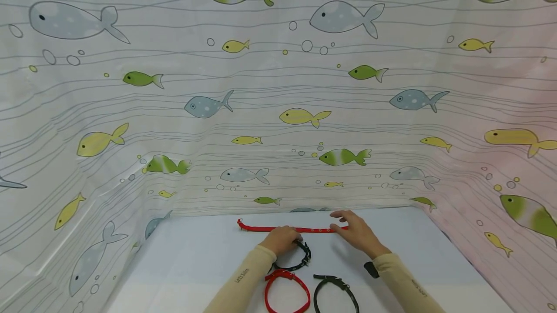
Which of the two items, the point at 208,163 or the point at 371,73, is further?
the point at 208,163

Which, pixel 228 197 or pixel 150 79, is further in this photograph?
pixel 228 197

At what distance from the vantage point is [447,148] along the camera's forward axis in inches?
23.87

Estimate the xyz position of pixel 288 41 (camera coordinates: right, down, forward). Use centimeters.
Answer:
(1.4, -30.3, 48.4)

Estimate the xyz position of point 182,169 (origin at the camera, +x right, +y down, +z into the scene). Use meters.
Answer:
(-0.306, 0.044, 0.627)

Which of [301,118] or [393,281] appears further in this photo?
[301,118]

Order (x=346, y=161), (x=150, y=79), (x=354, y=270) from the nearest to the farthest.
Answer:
(x=150, y=79)
(x=354, y=270)
(x=346, y=161)

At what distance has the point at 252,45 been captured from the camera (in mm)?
477

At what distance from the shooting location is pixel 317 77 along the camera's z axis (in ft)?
1.760

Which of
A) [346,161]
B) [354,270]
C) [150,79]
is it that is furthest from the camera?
[346,161]

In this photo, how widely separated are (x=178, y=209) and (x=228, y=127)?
1.368ft

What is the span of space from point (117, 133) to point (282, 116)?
1.405ft

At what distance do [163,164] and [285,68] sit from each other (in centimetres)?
48.0

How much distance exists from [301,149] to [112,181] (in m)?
0.512

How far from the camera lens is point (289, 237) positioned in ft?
1.911

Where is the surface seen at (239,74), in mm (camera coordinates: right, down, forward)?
(-107, -226, 503)

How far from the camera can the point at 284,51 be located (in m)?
0.497

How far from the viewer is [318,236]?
68.8cm

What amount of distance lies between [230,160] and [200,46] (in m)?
0.353

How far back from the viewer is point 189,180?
68.4 cm

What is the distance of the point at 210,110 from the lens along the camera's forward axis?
0.537m

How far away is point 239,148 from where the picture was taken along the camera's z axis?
63.7 centimetres

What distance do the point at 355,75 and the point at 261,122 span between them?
0.289m
